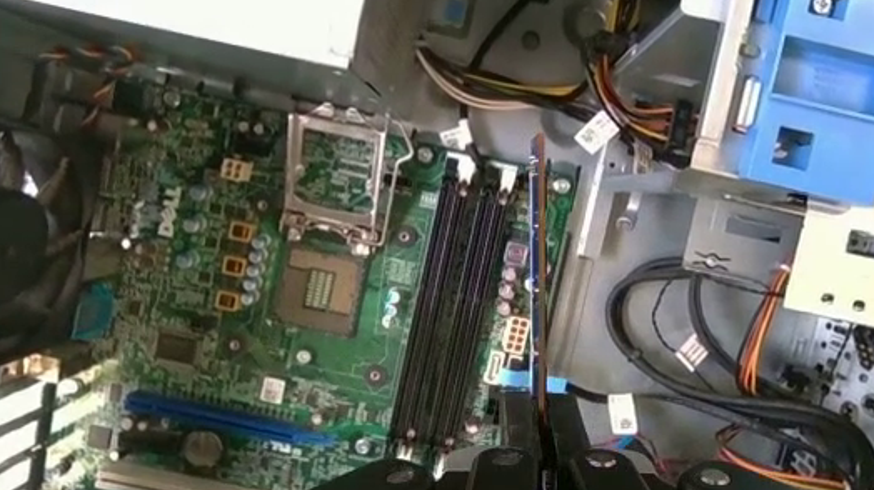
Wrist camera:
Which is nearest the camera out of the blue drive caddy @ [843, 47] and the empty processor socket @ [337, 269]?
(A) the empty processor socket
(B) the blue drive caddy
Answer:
(B)
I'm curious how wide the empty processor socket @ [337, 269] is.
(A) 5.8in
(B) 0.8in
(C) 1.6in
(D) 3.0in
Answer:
(C)
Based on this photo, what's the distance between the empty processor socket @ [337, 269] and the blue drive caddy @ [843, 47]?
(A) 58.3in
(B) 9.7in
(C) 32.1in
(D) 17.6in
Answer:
(B)
